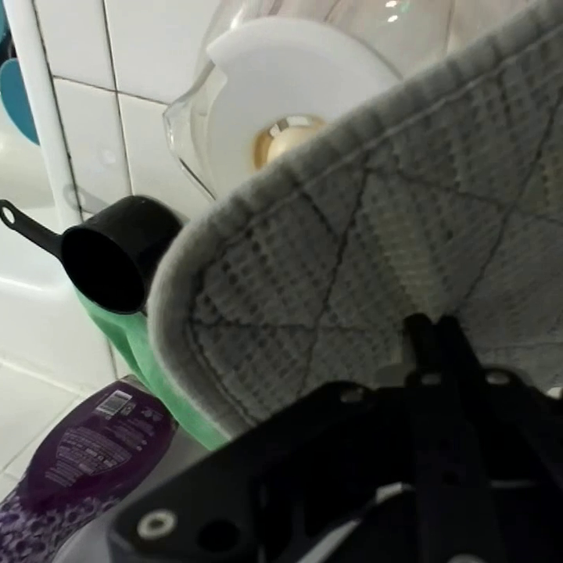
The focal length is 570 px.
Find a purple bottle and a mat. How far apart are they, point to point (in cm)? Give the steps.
Purple bottle: at (94, 453), depth ~ 50.2 cm
Mat: at (454, 203), depth ~ 14.1 cm
Gap across the image ~ 29.1 cm
Depth gap = 50.2 - 14.1 = 36.1 cm
Total distance = sqrt(gap across the image**2 + depth gap**2) = sqrt(29.1**2 + 36.1**2) = 46.4 cm
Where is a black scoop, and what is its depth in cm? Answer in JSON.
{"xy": [114, 253], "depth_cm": 44.0}
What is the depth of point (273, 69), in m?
0.19
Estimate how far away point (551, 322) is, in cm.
18.4
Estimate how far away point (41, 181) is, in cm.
74.7
